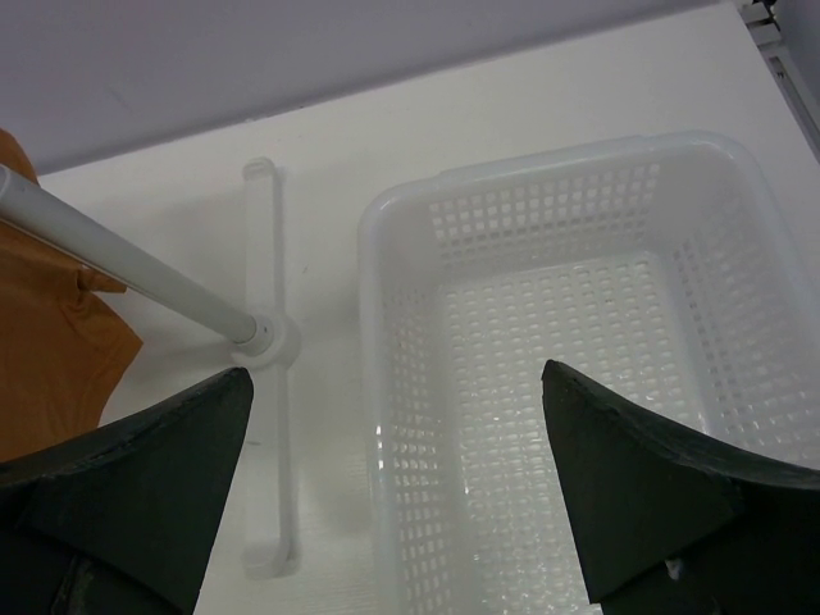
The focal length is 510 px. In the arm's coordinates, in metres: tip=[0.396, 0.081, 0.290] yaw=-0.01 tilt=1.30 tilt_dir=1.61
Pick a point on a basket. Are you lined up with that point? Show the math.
Basket: pixel (385, 218)
Spot straight below the gripper: (473, 474)
Gap right in the image ≈ -0.042 m
Gap up in the image ≈ 0.162 m
Image right, in the arm's axes = (cos(yaw), sin(yaw)) = (cos(-0.01), sin(-0.01)) = (1.000, -0.010)
Image up, in the arm's axes = (-sin(yaw), cos(yaw)) = (0.010, 1.000)
Move = gap right × image right + gap up × image up = -0.042 × (1.000, -0.010) + 0.162 × (0.010, 1.000) = (-0.040, 0.162) m
Target = tip + move = (0.396, 0.081) + (-0.040, 0.162) = (0.356, 0.243) m
Length of the move = √((-0.040)² + 0.162²) = 0.167 m
Lined up (within 0.02 m)? 0.167 ≥ 0.02, so no
